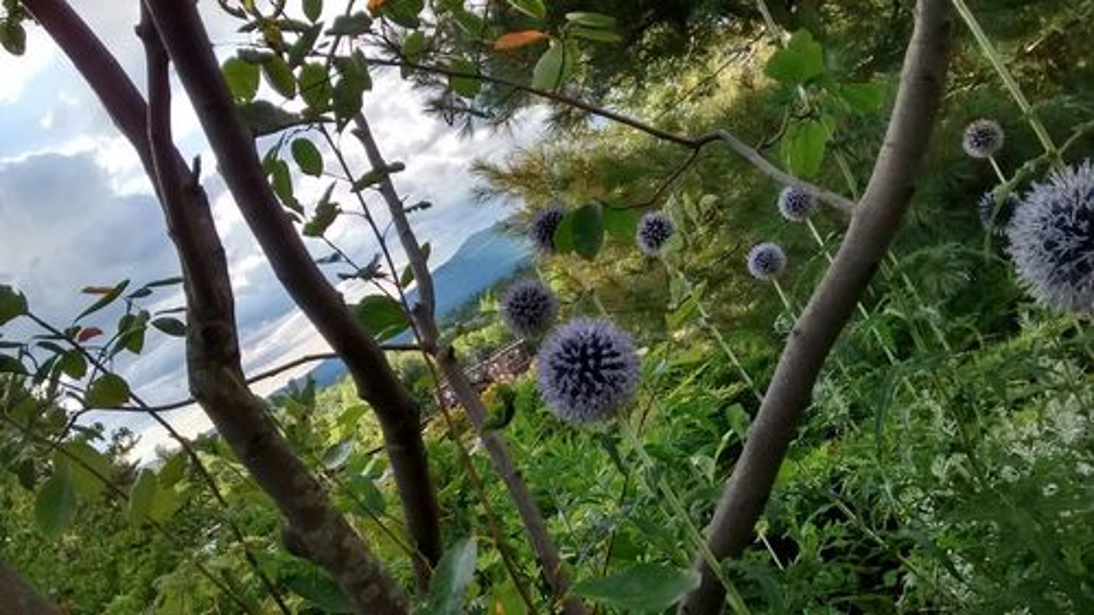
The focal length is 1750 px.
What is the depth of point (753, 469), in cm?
83.1
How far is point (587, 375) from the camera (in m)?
1.21
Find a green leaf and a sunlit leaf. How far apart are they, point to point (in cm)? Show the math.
Green leaf: at (639, 587), depth ≈ 77.9 cm
Sunlit leaf: at (55, 504), depth ≈ 90.6 cm
Gap in the image plane ≈ 29.7 cm
Depth gap = 90.6 - 77.9 = 12.7 cm
Straight-line distance = √(gap in the image plane² + depth gap²) = √(29.7² + 12.7²) = 32.3 cm
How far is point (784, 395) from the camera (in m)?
0.82
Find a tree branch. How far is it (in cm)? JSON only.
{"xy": [467, 390], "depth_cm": 98.2}
